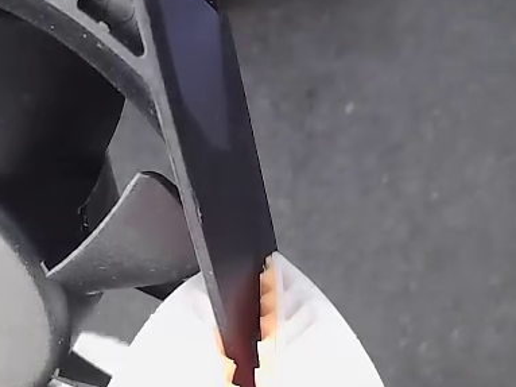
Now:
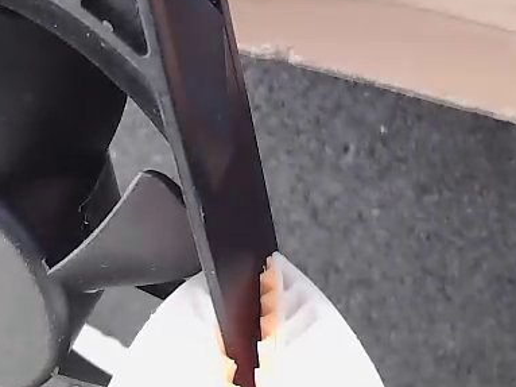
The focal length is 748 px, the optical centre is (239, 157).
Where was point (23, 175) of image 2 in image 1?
moved
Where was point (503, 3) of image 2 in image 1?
out of view
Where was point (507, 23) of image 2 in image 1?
out of view
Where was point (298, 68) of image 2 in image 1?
hidden
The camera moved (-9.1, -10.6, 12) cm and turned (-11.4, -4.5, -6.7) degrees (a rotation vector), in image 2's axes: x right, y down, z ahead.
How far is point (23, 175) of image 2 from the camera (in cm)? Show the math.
In image 1: it moved, so can't triangulate
Estimated depth ≈ 13.0 cm
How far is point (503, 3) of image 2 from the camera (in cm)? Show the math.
In image 1: out of view, so can't triangulate
Estimated depth ≈ 20.3 cm
